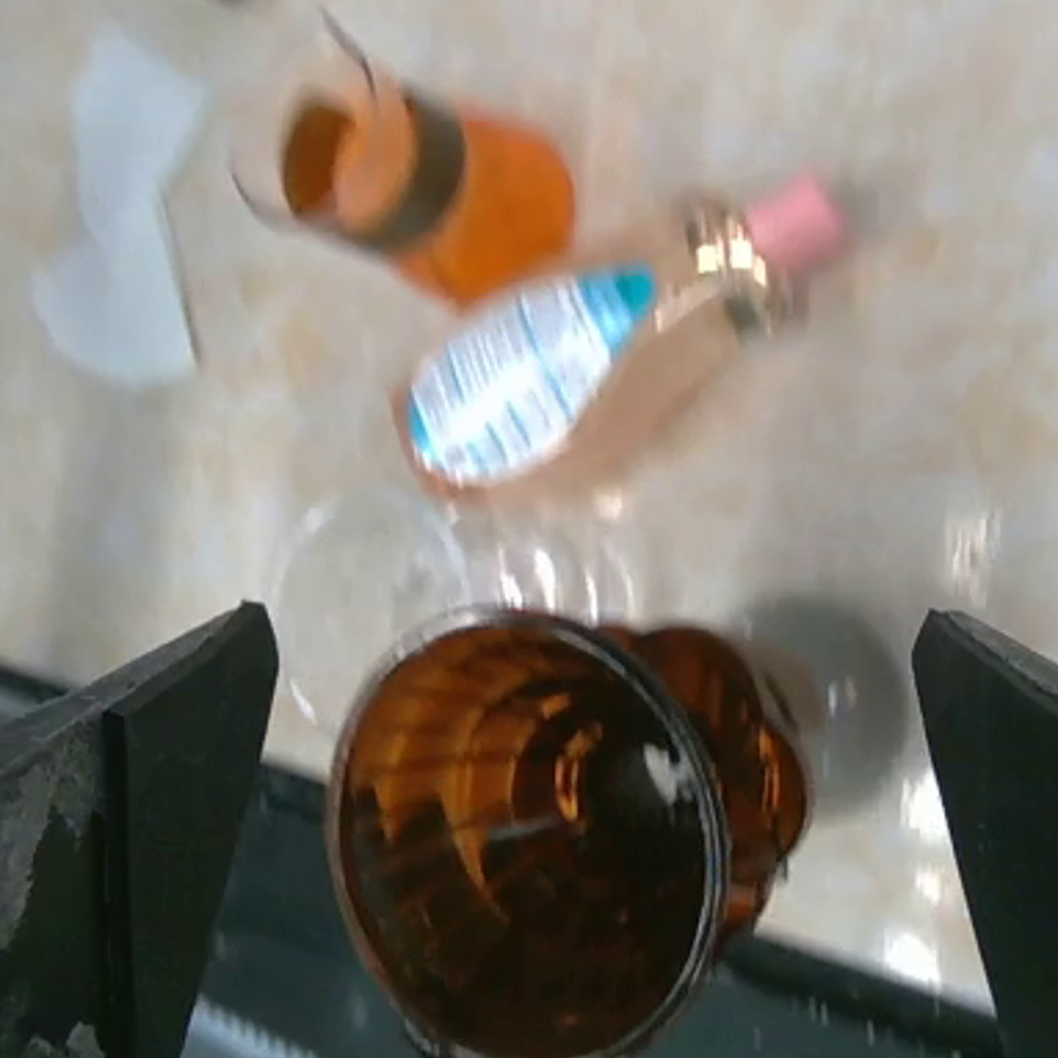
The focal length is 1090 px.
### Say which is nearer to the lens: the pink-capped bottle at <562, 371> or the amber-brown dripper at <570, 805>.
amber-brown dripper

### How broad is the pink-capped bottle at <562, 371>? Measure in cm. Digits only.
7.6

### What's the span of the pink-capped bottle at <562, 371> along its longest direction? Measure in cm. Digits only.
20.0

